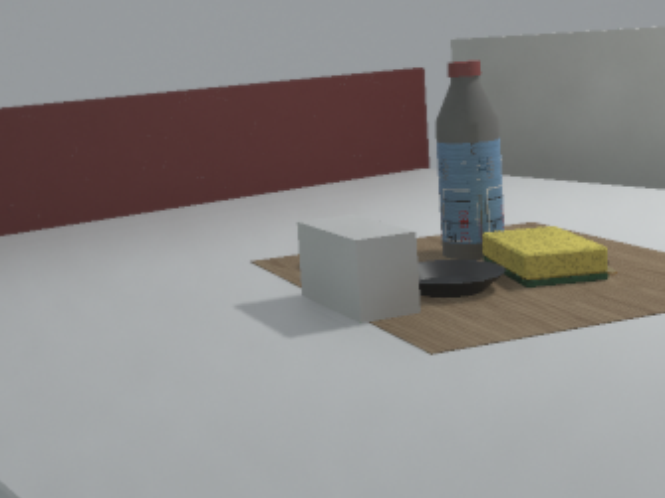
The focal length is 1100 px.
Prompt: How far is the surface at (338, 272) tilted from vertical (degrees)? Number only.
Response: 0

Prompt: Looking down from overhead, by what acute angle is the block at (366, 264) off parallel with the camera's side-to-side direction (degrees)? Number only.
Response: 65

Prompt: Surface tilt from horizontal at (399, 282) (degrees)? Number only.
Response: 90

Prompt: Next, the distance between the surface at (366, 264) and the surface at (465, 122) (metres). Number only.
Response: 0.238

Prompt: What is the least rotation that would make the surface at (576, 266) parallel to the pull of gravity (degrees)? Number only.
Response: 1

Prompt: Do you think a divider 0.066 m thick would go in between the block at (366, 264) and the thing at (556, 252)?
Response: yes

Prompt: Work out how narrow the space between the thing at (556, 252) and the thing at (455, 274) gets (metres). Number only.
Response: 0.011

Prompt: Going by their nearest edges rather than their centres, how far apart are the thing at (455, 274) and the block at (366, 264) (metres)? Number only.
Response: 0.010

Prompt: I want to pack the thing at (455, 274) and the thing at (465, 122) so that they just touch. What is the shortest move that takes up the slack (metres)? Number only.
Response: 0.069

